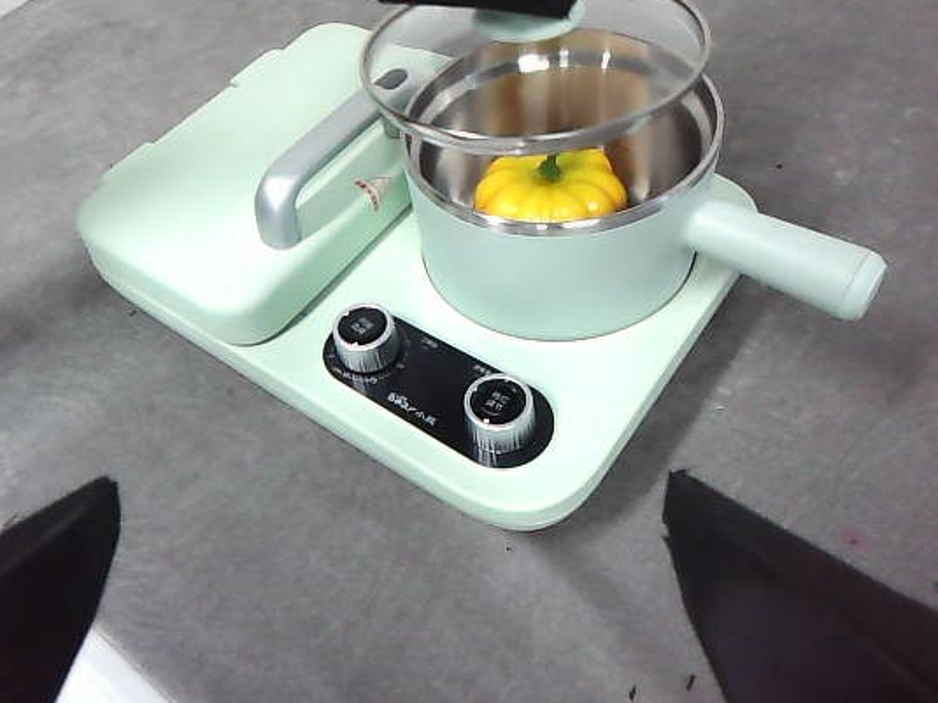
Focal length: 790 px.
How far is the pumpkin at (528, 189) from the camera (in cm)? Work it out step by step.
Real size ≈ 7.7 cm
Endpoints: (474, 194), (621, 182)
Apparent size = √((621 - 474)² + (194 - 182)²) = 147 px
Depth = focal length · real size / apparent size = 790 · 7.7 / 147 = 41.4 cm
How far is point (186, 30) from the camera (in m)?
0.80
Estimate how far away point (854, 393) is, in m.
0.43
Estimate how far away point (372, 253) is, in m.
0.48
